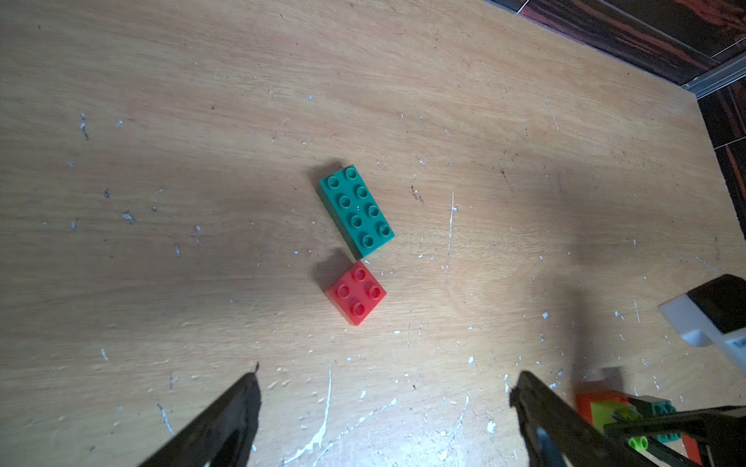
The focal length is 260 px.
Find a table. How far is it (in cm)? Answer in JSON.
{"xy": [161, 162], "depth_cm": 17.8}
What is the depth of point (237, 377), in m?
0.168
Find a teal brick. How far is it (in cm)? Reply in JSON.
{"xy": [358, 210], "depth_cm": 20.4}
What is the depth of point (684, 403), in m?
0.331
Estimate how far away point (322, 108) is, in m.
0.232
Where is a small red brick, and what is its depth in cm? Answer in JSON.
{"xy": [354, 293], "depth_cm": 19.0}
